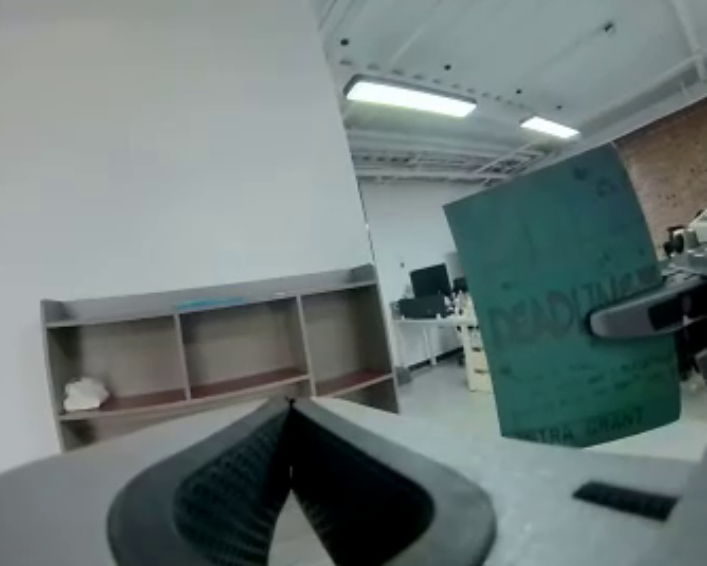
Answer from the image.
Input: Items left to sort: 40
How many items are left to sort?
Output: There are 40 items left to sort.
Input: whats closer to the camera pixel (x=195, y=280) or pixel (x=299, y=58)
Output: pixel (x=195, y=280)
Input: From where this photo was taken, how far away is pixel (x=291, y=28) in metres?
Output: approximately 1.069 m
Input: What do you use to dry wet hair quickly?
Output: A hair dryer
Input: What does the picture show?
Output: A gripper's view of a room where another gripper holds up a green book near a grey shelf unit.
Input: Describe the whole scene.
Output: A dark gripper with closed, ridged fingers is in the foreground, in front of a grey shelf unit with a crumpled white item in it. On the right, another gripper holds a dark green book with worn lettering on its cover. Behind it is a bright room with ceiling lights, a desk with a monitor, and a brick wall.
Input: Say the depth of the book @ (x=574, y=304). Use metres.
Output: approximately 0.262 m
